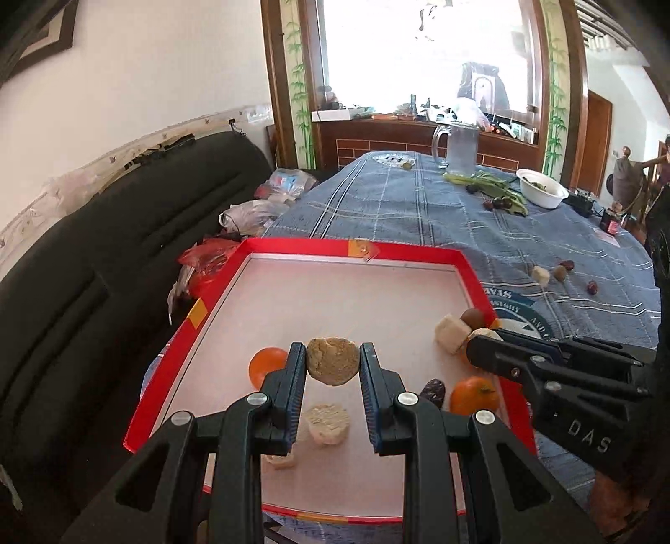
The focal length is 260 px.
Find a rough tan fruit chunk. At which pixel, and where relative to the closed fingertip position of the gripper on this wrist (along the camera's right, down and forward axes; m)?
(333, 370), offset (0.001, 0.004, -0.019)

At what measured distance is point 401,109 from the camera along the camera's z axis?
3.612 feet

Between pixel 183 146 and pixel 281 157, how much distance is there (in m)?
0.709

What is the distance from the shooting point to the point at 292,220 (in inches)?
15.24

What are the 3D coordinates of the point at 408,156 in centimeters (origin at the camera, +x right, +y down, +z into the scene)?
(23.1, -38.2, 68.8)

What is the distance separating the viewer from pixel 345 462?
0.430ft

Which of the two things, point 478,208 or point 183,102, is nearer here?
point 478,208

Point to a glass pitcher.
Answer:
[461, 147]

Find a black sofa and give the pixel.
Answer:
(105,260)

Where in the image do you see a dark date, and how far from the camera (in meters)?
(434, 391), 0.148 meters

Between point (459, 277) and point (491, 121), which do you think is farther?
point (491, 121)

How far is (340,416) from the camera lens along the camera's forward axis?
0.142 m

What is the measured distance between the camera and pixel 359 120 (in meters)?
1.107

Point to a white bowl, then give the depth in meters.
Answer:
(542,193), 0.409 meters

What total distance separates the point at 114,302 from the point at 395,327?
80.7cm

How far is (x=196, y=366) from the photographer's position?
7.32 inches

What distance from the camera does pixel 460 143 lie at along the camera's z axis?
0.492 m

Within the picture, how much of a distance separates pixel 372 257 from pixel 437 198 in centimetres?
26.7

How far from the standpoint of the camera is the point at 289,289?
0.262 m

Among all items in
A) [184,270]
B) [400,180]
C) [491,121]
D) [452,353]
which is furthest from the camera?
[491,121]

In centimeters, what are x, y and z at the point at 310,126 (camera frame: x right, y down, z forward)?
(-13.0, -94.2, 134.1)

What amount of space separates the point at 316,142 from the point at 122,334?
130.3 cm

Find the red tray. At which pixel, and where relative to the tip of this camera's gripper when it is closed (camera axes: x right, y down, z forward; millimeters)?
(419, 251), offset (99, -71, 151)
